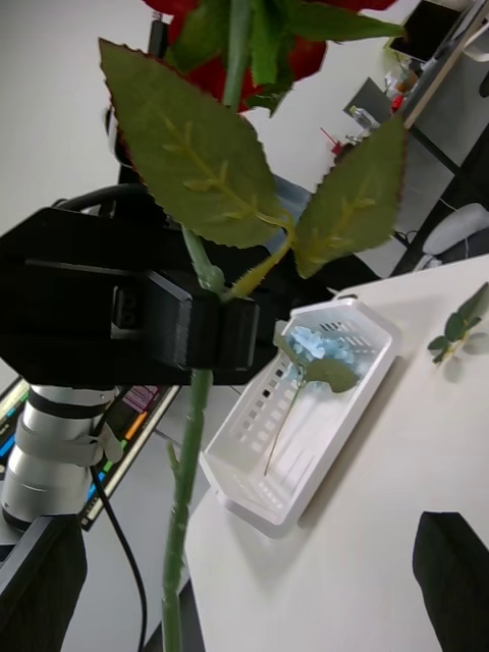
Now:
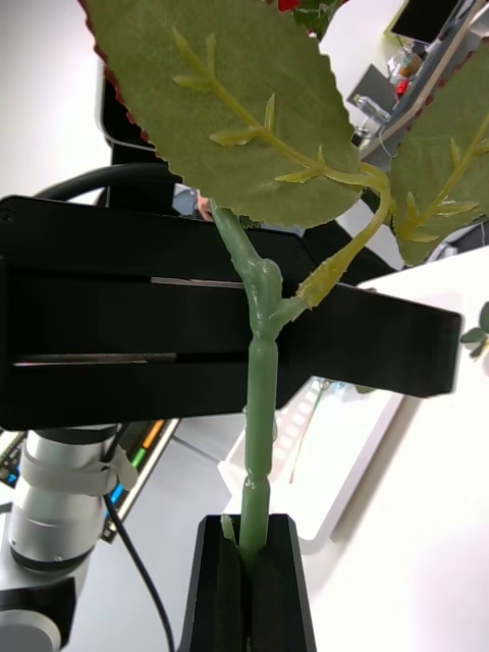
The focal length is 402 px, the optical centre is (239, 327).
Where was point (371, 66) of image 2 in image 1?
[368, 79]
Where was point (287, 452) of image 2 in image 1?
[264, 446]
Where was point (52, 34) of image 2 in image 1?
[56, 24]
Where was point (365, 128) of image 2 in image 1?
[359, 139]
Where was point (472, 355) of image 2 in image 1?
[435, 360]
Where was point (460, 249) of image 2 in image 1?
[445, 261]
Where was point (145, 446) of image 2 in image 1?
[127, 438]
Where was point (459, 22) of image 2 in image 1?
[454, 44]
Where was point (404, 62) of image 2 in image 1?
[401, 78]
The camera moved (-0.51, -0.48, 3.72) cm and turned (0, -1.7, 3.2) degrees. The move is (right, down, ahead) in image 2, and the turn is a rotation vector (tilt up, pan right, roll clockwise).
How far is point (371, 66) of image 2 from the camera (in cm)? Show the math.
Same point in image 1: (368, 79)
Lens distortion: small
With the camera's turn undone = (368, 79) rotated by (0, 1.7, -3.2) degrees = (367, 69)
Disparity in x = 367 - 371 = -4 px, too small to triangulate
Depth ≈ 194.5 cm
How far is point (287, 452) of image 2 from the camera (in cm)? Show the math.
Same point in image 1: (264, 446)
Lens distortion: small
With the camera's turn undone = (264, 446) rotated by (0, 1.7, -3.2) degrees = (283, 444)
Disparity in y = 444 - 452 = -8 px, too small to triangulate
Depth ≈ 77.5 cm
